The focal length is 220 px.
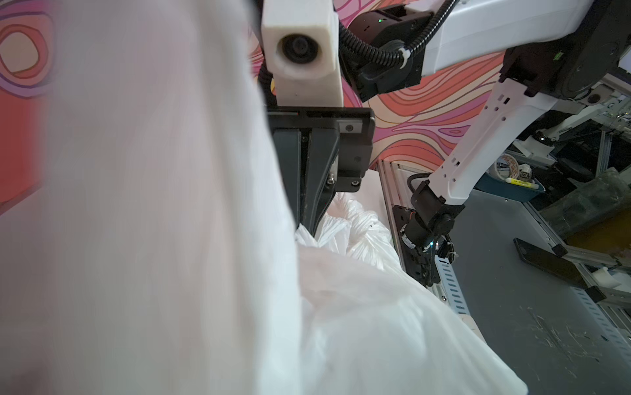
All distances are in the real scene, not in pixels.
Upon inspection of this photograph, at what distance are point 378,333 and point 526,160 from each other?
129.6 centimetres

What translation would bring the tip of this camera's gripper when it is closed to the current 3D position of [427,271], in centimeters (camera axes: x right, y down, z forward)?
(22.8, 9.9, 36.0)

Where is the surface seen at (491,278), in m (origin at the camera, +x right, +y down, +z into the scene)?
(0.396, 0.179, 0.498)

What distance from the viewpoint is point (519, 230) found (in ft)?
2.15

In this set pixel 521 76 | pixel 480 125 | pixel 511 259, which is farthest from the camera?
pixel 511 259

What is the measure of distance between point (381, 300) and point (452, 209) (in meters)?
0.41

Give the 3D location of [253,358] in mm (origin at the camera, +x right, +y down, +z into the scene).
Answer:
(-18, 43, 61)

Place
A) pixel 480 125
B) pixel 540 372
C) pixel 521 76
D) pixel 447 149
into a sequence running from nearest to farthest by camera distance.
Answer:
pixel 521 76 < pixel 480 125 < pixel 540 372 < pixel 447 149

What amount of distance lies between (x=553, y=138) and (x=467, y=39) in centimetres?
121.7

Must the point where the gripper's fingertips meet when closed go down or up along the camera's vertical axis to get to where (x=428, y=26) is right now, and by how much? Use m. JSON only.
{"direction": "up", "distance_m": 0.192}

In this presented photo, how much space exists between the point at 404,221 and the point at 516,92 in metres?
0.32

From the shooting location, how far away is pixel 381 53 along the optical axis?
193 millimetres

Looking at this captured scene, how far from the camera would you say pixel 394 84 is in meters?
0.22

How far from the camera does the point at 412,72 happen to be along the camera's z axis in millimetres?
219

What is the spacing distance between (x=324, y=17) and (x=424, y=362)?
0.13m

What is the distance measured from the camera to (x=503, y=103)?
31.4 cm

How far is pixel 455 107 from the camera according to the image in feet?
2.04

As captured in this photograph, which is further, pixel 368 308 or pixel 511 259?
pixel 511 259

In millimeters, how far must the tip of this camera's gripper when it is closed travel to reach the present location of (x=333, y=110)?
125

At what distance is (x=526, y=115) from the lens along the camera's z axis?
300mm

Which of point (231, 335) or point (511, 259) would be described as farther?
point (511, 259)

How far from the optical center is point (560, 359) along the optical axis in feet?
1.31

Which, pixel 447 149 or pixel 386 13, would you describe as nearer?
pixel 386 13

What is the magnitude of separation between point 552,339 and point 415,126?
536mm

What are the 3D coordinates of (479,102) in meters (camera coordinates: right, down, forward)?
(0.453, -0.239, 0.611)

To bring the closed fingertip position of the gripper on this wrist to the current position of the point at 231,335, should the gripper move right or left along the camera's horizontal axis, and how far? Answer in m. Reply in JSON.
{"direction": "left", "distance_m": 0.025}

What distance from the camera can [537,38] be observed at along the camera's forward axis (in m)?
0.24
